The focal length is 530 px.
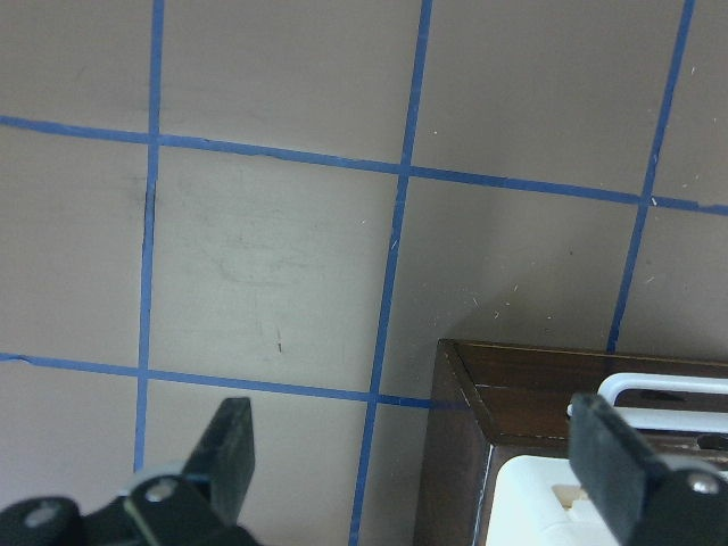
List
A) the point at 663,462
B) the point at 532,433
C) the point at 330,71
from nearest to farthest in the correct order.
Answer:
1. the point at 663,462
2. the point at 532,433
3. the point at 330,71

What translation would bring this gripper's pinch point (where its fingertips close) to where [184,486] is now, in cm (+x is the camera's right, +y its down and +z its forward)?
(-4.7, 0.2, -5.8)

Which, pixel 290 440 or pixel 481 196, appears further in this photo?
pixel 290 440

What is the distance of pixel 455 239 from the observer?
1.723 ft

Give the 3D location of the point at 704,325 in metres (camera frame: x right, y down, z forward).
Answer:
(0.344, 0.056, 0.550)

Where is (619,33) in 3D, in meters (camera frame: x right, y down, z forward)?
(0.229, -0.222, 0.493)

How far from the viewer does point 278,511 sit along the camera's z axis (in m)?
0.58

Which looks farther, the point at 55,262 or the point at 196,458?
the point at 55,262

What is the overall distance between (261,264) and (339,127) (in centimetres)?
15.3

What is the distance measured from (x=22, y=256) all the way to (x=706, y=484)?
58.5 cm

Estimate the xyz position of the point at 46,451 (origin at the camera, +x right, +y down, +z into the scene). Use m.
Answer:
(-0.343, 0.188, 0.556)

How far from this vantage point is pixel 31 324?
52.9 cm

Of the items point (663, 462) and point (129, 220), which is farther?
point (129, 220)

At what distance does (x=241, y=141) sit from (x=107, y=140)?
0.12 m

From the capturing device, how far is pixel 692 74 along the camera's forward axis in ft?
1.65

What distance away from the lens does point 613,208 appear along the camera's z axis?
524 millimetres

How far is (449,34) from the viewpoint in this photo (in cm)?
48.9

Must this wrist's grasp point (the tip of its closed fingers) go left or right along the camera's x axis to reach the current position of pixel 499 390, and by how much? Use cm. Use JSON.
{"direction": "right", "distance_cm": 8.9}

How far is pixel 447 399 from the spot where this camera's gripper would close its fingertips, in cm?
32.3

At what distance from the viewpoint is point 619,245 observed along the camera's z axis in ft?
1.74

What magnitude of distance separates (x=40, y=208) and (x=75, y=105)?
0.344 feet

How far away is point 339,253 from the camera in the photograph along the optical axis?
20.66 inches

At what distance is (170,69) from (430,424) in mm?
424

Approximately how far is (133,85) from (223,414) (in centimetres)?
45.2

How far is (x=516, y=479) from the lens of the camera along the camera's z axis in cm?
32.7

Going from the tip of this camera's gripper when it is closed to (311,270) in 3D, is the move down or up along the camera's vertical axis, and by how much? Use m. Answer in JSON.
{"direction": "up", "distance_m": 0.040}

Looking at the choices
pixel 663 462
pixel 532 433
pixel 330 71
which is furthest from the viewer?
pixel 330 71
